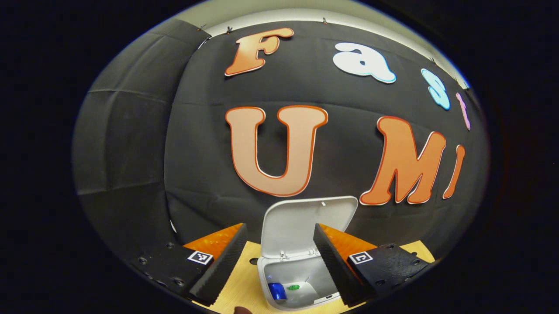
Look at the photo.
deeper of point column 196, row 125 and point column 372, row 127: point column 196, row 125
depth reading for point column 257, row 131 (mm): 419
dist point column 372, row 127 to point column 257, row 131 (mm): 347
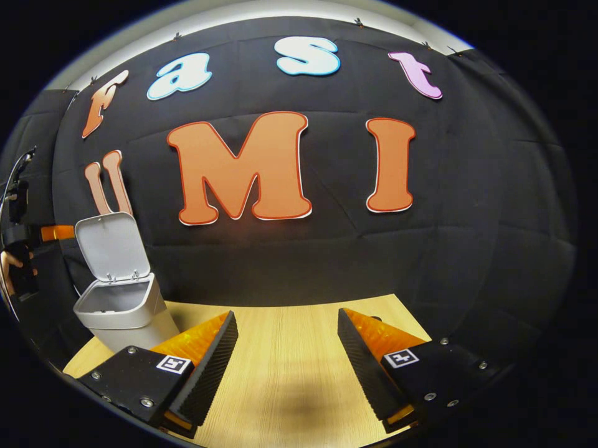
deeper of the lid at column 110, row 246 and the wooden desk at column 284, row 330: wooden desk
depth reading for point column 398, row 292 (mm): 652
dist the lid at column 110, row 246 to the wooden desk at column 284, row 330 (mm): 579
